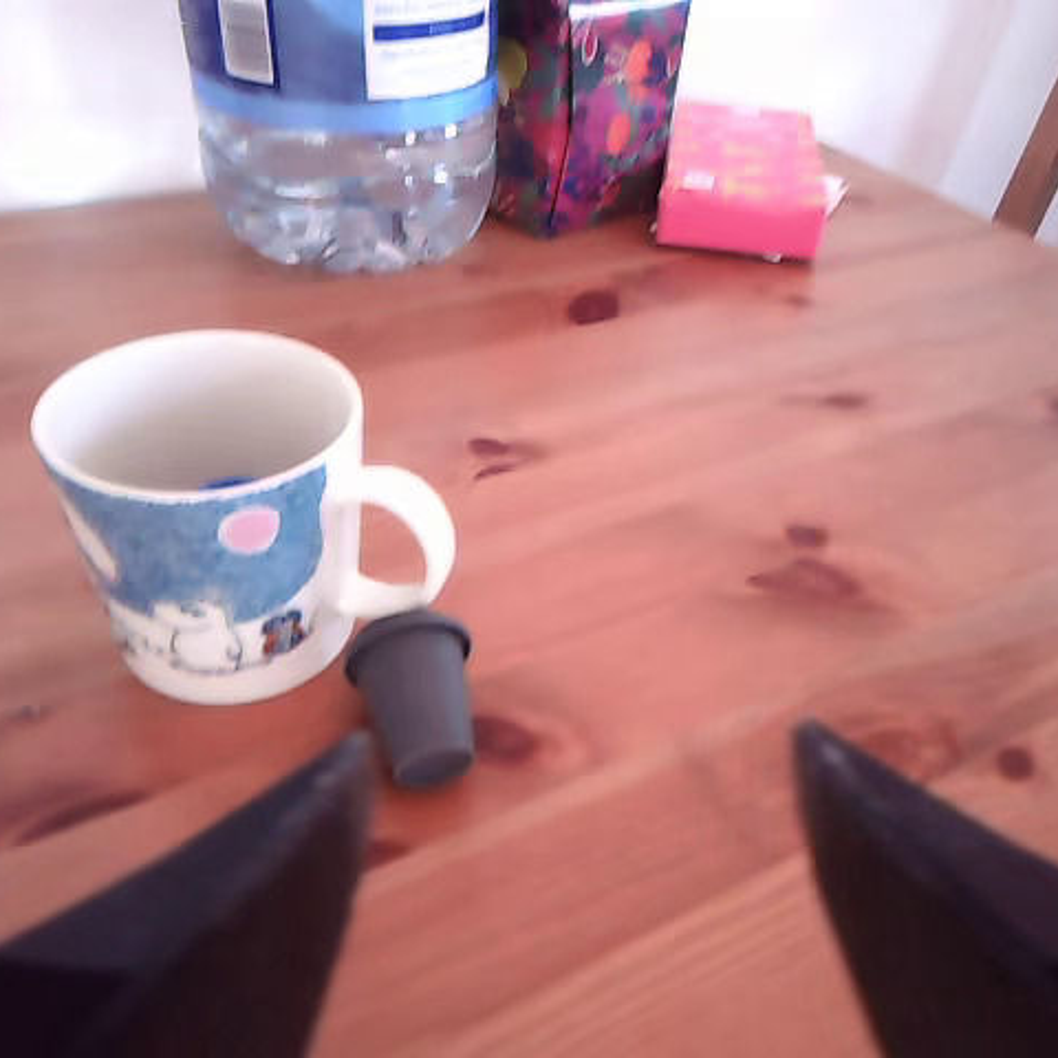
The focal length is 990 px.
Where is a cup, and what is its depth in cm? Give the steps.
Position in the image: (197, 450)
Opposite edges: (161, 335), (325, 664)
Span in pixels = sqrt((325 - 161)^2 + (664 - 335)^2) = 368 px
Real span ≈ 10.7 cm
Distance from the camera = focal length * real span / span in pixels = 990 * 10.7 / 368 = 28.8 cm
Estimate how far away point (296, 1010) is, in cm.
10.1
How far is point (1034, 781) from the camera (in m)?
0.286
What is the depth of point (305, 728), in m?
0.283
